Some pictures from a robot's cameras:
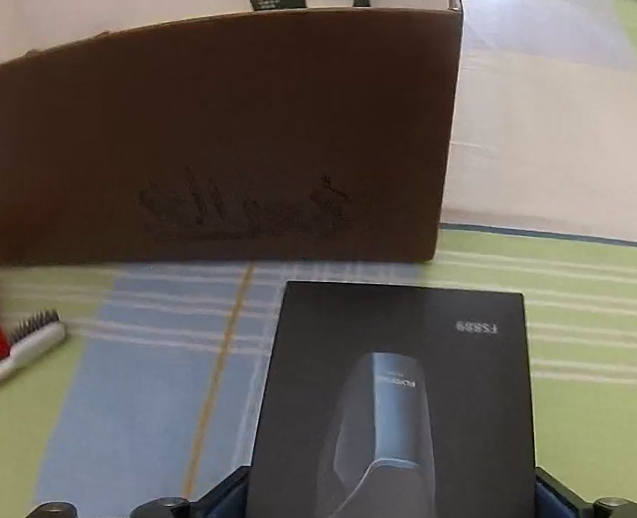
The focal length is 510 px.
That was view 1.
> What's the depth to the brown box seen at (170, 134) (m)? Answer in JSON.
{"estimate_m": 0.180}
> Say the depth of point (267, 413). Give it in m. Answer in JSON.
{"estimate_m": 0.121}
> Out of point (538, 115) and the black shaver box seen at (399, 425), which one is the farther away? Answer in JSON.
{"estimate": "point (538, 115)"}
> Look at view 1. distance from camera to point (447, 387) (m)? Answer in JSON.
{"estimate_m": 0.118}
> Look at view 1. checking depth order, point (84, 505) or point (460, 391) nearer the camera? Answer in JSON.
{"estimate": "point (460, 391)"}
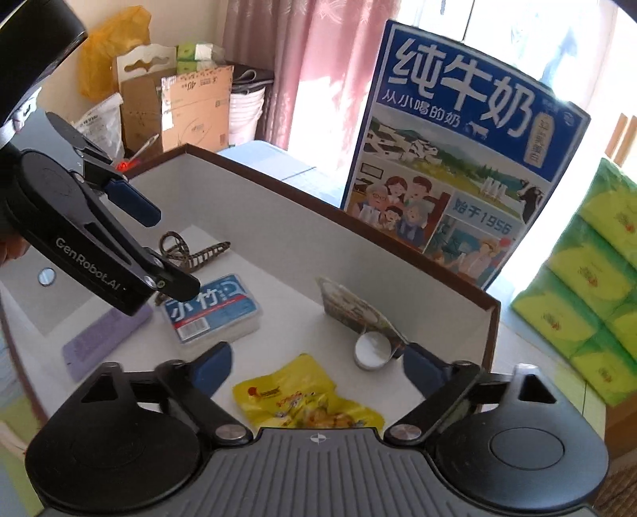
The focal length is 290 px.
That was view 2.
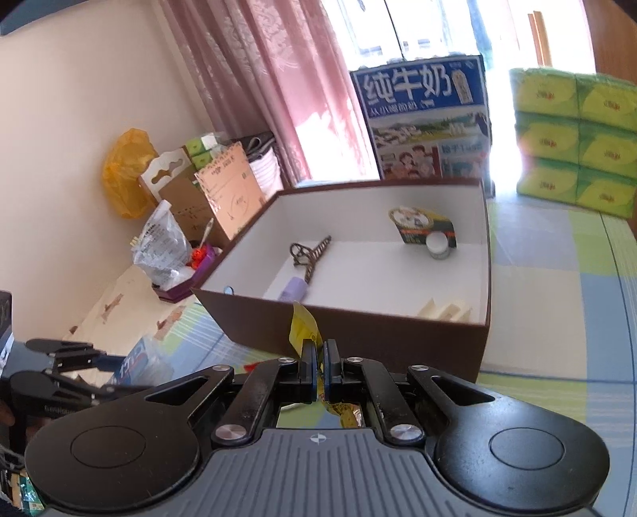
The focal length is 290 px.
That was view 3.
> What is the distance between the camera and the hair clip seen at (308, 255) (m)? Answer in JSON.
{"estimate_m": 0.510}
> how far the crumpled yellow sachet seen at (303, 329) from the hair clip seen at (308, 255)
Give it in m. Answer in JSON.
{"estimate_m": 0.366}
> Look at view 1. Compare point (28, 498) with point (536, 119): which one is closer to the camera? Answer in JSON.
{"estimate": "point (28, 498)"}
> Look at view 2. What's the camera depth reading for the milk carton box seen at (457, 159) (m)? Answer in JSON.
{"estimate_m": 0.265}
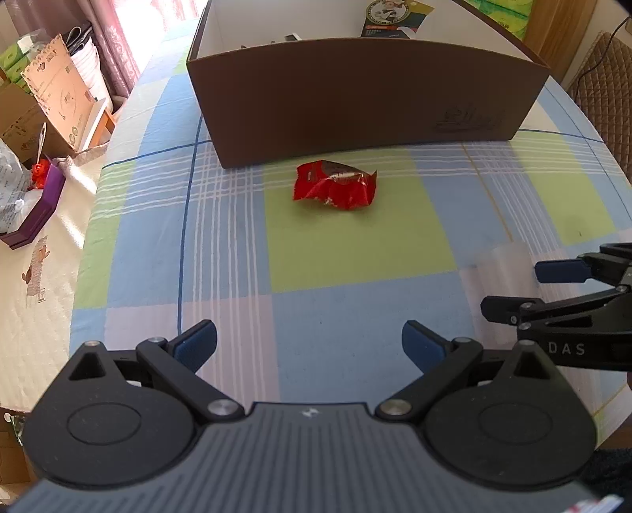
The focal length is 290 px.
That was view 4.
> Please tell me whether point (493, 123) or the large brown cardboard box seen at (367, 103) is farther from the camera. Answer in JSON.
{"estimate": "point (493, 123)"}
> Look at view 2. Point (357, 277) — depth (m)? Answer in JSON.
{"estimate_m": 0.257}
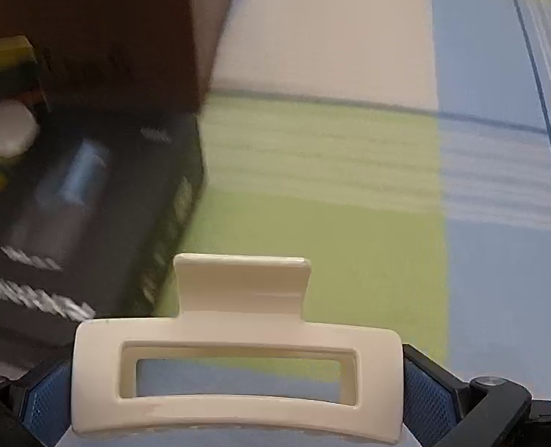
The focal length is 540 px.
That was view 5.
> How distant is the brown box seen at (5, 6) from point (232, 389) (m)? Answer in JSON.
{"estimate_m": 0.228}
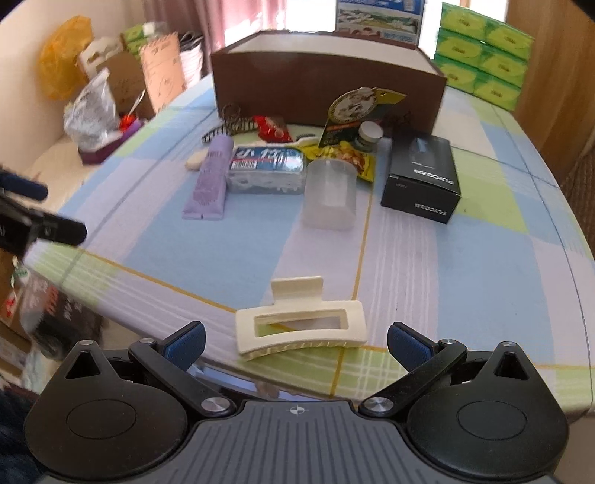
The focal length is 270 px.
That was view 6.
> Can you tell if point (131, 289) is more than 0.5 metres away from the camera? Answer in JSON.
{"estimate": false}
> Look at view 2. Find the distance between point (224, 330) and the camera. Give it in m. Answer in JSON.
{"estimate_m": 0.243}
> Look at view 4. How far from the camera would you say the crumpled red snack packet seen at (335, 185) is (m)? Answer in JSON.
{"estimate_m": 0.223}
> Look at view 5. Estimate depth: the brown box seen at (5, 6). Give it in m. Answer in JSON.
{"estimate_m": 0.255}
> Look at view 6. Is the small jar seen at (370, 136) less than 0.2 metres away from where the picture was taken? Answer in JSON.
{"estimate": false}
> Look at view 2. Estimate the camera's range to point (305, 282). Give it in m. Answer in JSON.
{"estimate_m": 0.299}
